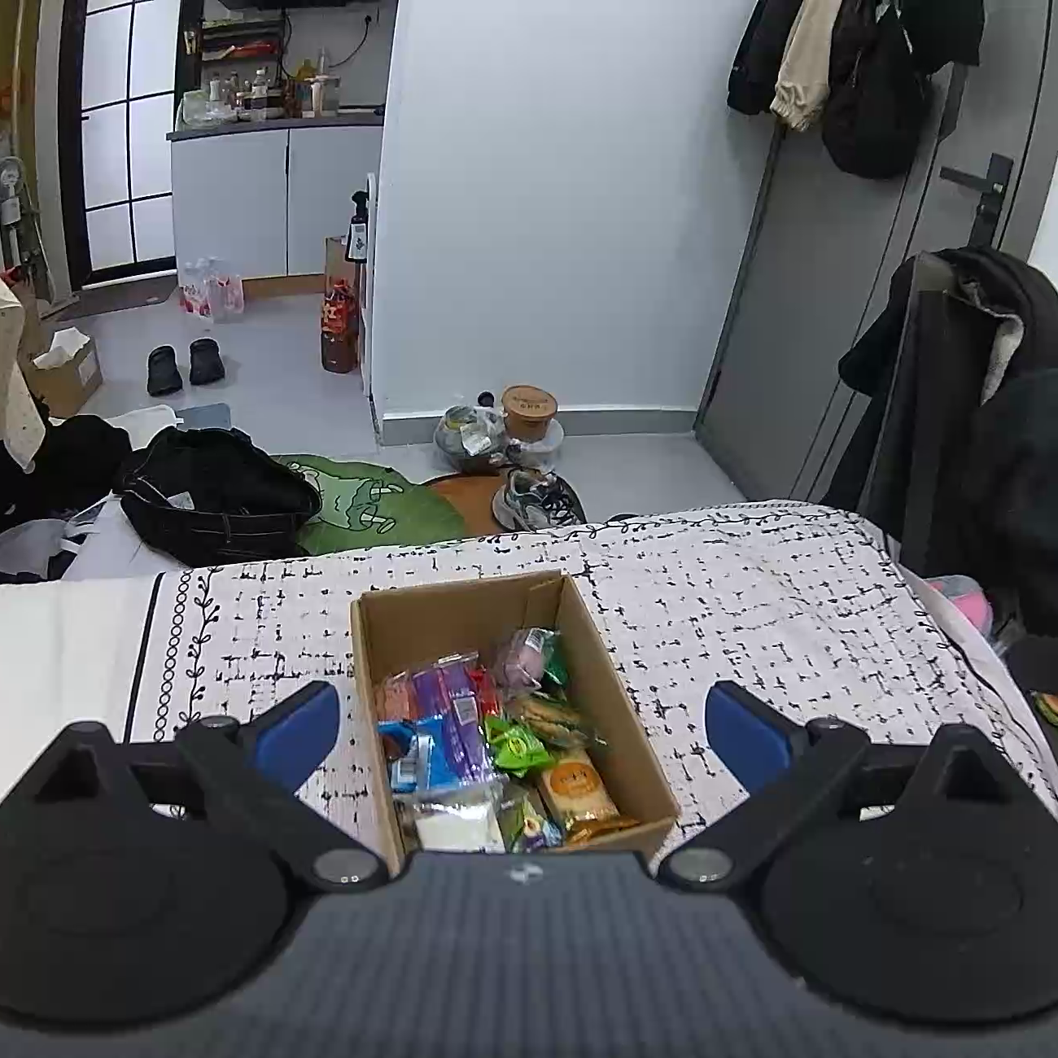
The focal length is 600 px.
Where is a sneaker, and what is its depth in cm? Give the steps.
Location: (531, 501)
Edge pixels: (492, 499), (578, 499)
Size in the image = 578 - 492 = 86 px
Physical size: about 18.3 cm
Distance = focal length * physical size / size in the image = 600 * 18.3 / 86 = 127.7 cm
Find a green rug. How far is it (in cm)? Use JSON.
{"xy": [373, 504], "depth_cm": 132.1}
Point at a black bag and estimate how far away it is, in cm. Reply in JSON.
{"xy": [206, 497], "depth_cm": 96.6}
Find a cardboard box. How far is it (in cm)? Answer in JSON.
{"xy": [405, 626], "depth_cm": 41.7}
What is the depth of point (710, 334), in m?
1.57
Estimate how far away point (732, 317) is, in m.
1.52
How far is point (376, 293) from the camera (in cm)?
129.9
